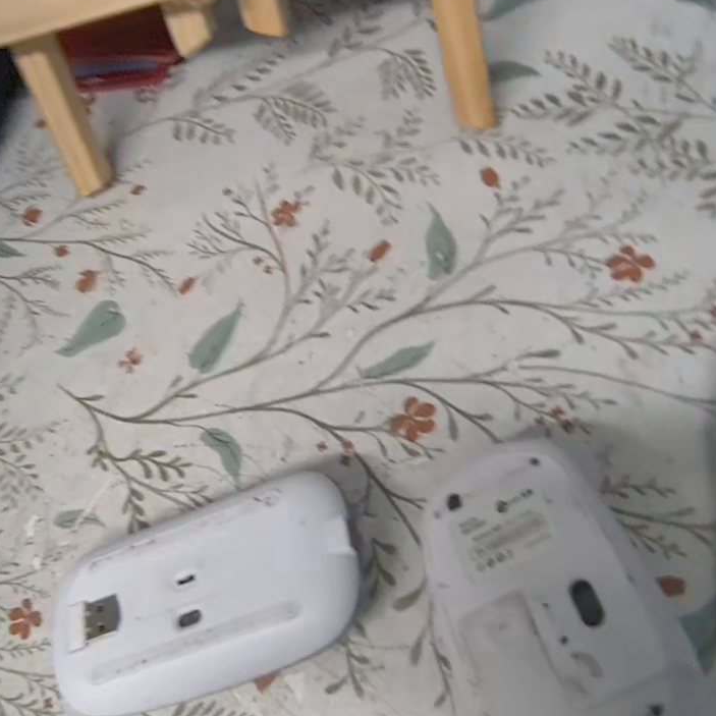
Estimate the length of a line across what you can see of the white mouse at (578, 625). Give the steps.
Physical size ≈ 5.8 cm
Edges: (456, 690), (656, 585)
Size in the image = √((656 - 456)² + (690 - 585)²) = 226 px
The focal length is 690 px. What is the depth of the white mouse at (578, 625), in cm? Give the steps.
Distance from the camera = focal length × physical size / size in the image = 690 × 5.8 / 226 = 17.7 cm
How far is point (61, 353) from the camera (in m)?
0.297
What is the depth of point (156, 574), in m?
0.223
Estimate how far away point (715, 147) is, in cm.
24.4
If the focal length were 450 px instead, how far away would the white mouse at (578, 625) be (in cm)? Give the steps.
Distance from the camera = focal length × physical size / size in the image = 450 × 5.8 / 226 = 11.5 cm
